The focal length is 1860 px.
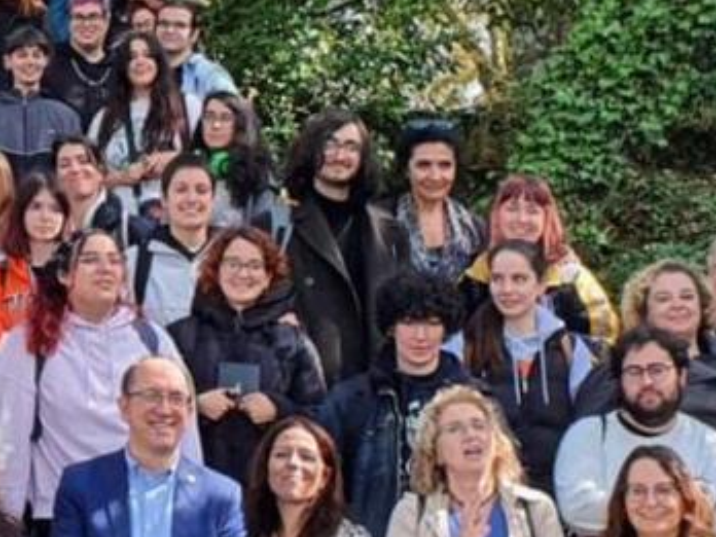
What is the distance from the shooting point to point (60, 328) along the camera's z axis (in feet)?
18.8

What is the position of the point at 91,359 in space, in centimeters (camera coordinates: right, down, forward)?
(-83, 28, 570)

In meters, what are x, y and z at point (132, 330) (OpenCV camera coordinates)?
(-0.71, 0.19, 5.78)

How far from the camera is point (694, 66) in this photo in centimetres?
1350

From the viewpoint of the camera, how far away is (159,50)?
8.54m

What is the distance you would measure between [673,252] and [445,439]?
6342 millimetres

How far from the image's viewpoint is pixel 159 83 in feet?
27.7

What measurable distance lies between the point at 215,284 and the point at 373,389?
2.12 ft

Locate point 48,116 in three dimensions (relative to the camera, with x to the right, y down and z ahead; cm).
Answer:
(-138, -68, 823)

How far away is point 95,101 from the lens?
872 cm

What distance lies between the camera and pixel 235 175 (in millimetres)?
7483

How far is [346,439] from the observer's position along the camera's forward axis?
5.77m

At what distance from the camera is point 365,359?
690 cm

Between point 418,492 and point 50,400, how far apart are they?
47.5 inches

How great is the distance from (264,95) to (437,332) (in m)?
7.02

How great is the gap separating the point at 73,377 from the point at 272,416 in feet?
2.12

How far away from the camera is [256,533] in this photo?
529cm
